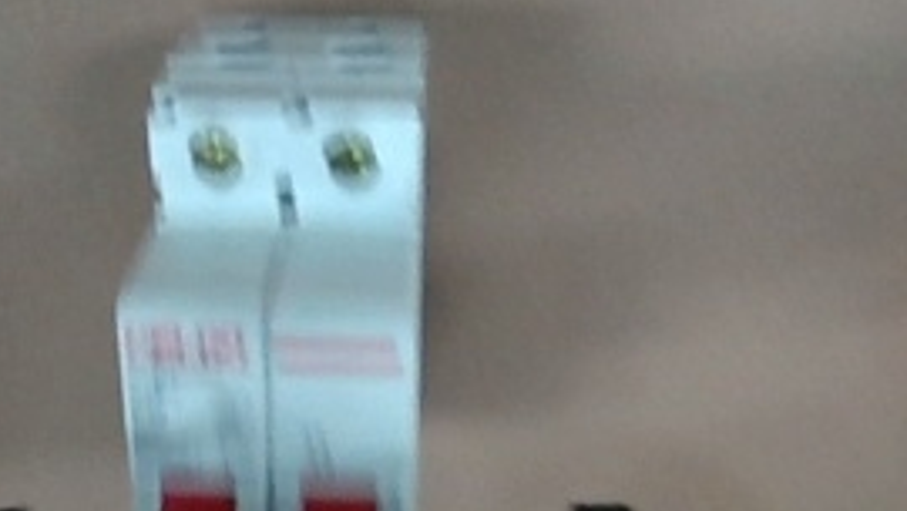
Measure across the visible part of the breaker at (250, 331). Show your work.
True size: about 3.7 cm
Endpoints: (115, 331), (421, 331)
Size in pixels = 421 - 115 = 306 px
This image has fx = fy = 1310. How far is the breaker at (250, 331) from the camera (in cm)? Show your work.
Distance = focal length * true size / size in pixels = 1310 * 3.7 / 306 = 15.8 cm
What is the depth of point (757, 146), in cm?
21.3
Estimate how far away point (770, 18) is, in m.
0.205
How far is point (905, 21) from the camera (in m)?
0.204
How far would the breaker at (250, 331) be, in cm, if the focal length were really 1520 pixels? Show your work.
Distance = focal length * true size / size in pixels = 1520 * 3.7 / 306 = 18.4 cm
